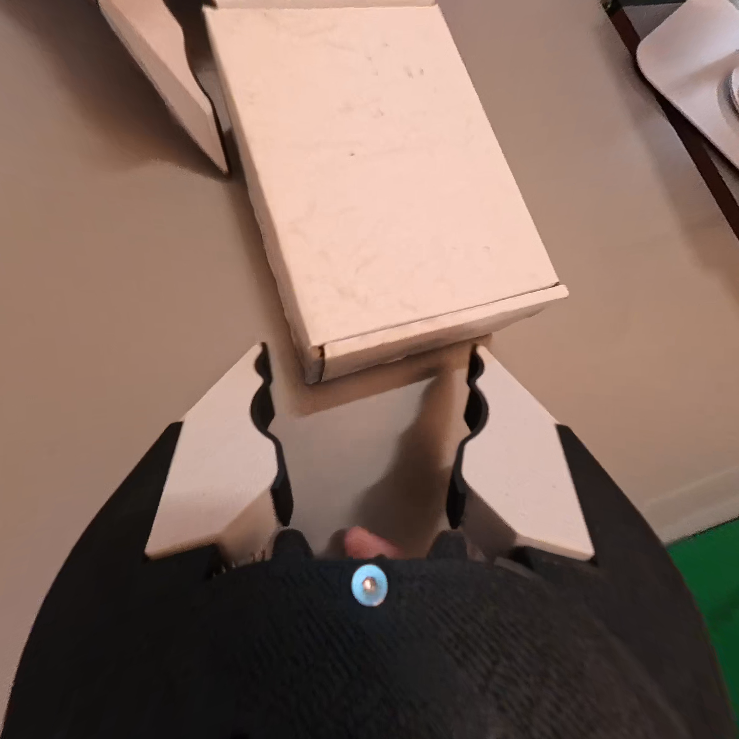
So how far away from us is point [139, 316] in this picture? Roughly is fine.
Point [139, 316] sits about 0.14 m away.

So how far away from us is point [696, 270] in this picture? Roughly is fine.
Around 0.22 m.

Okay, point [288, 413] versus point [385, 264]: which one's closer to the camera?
That's point [385, 264].

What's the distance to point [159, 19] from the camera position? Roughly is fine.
I'd say 0.12 m.

